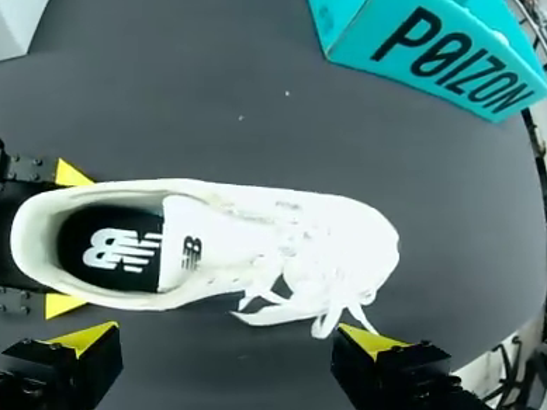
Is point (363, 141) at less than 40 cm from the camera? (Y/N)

Y

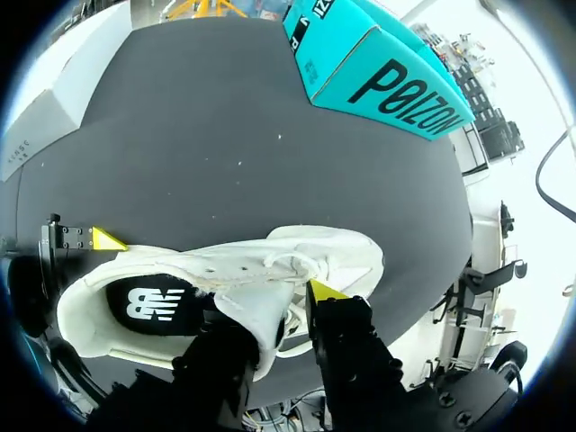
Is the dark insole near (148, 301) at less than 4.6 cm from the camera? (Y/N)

N

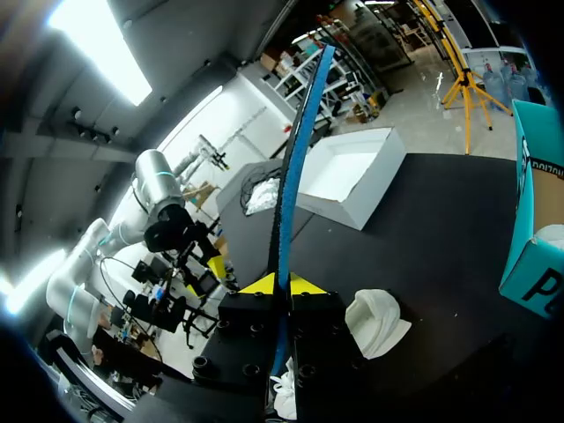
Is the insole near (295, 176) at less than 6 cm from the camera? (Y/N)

N

